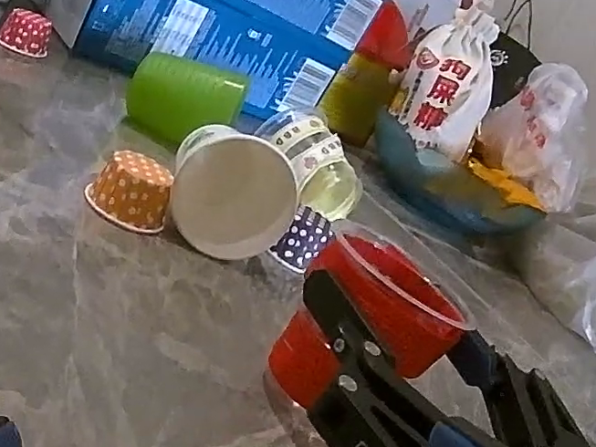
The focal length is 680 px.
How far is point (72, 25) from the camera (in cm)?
60.9
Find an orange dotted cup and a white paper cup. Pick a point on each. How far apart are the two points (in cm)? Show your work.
Orange dotted cup: at (130, 192), depth ≈ 35.5 cm
White paper cup: at (235, 192), depth ≈ 37.0 cm
Difference across the image ≈ 5.6 cm
Depth difference = 37.0 - 35.5 = 1.5 cm
Distance = √(difference across the image² + depth difference²) = √(5.6² + 1.5²) = 5.8 cm
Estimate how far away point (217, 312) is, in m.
0.334
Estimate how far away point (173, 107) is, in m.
0.493
